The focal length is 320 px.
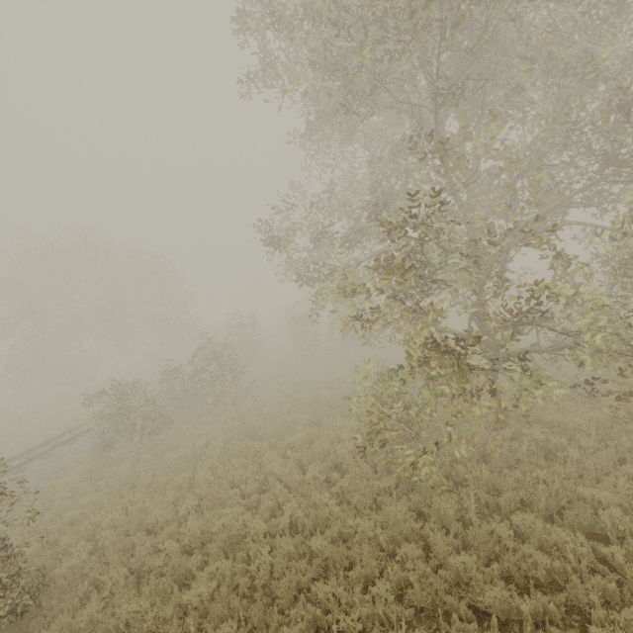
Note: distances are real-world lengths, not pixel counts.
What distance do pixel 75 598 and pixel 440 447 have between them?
32.2 ft

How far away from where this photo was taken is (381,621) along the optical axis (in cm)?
543

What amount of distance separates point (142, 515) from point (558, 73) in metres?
15.1

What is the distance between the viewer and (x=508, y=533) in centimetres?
595

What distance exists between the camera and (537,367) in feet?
27.5

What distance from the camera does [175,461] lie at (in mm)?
11883

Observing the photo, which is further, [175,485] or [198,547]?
[175,485]

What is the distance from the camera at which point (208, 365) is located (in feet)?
55.6

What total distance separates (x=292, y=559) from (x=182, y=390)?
12.6 metres

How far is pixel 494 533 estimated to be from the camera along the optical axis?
605 centimetres

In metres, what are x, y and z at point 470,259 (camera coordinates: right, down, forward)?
(3.20, -1.18, 6.58)

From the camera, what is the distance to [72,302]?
2847 cm

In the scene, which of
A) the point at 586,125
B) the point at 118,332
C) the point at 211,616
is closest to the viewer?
the point at 211,616

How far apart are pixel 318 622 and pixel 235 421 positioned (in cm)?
910

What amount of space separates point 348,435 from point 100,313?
27.1 metres

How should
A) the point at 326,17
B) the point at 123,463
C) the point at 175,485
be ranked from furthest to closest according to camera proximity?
the point at 123,463 > the point at 175,485 > the point at 326,17

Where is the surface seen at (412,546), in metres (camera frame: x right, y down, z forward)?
(1.91, 4.56, 6.27)

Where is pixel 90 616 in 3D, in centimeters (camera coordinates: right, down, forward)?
(-456, 606, 639)

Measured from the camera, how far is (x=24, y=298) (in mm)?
24859

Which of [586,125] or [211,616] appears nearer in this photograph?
[211,616]

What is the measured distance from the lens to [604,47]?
21.1ft
